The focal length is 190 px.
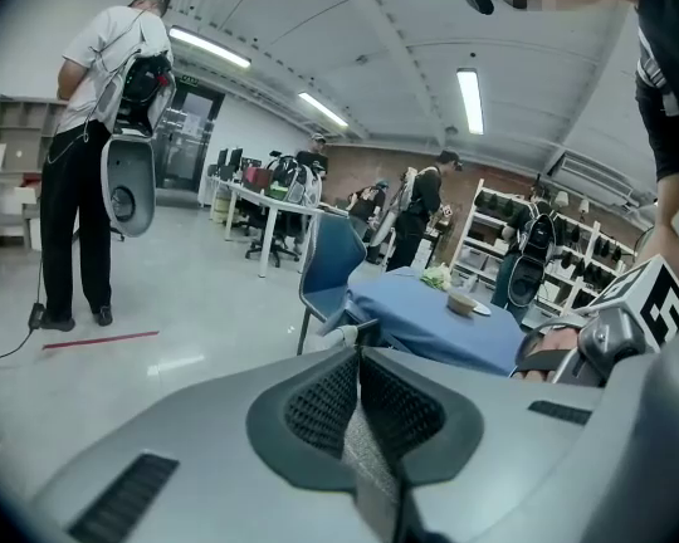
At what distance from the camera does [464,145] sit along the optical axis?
113.92 inches

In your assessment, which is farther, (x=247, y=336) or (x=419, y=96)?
(x=419, y=96)

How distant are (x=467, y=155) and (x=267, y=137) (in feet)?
15.307

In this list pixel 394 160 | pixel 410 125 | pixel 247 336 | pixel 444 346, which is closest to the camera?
pixel 444 346

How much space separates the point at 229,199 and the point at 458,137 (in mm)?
4552

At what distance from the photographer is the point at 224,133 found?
11.079 ft

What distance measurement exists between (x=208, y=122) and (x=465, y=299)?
538.4 cm

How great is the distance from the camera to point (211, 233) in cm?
257.0

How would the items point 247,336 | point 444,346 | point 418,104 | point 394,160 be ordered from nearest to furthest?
point 444,346
point 247,336
point 418,104
point 394,160

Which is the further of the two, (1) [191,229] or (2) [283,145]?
(2) [283,145]

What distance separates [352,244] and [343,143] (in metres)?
4.830

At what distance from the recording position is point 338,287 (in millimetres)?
1112

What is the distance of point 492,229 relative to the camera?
2.624m

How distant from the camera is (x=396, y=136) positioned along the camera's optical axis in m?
3.734

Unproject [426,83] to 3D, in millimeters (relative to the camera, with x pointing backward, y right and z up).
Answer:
(-1748, 1166, 2624)

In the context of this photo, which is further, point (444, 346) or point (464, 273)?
point (464, 273)

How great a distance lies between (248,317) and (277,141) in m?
4.768

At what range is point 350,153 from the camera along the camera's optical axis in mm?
4525

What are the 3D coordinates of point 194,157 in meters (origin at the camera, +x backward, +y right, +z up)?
(-3.275, -3.292, 2.426)

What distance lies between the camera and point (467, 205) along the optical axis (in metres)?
3.065

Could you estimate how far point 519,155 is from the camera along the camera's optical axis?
7.392 feet

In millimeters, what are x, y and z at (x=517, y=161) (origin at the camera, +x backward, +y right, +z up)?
(-2400, 3430, 2102)

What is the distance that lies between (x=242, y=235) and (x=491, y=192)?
4075 mm
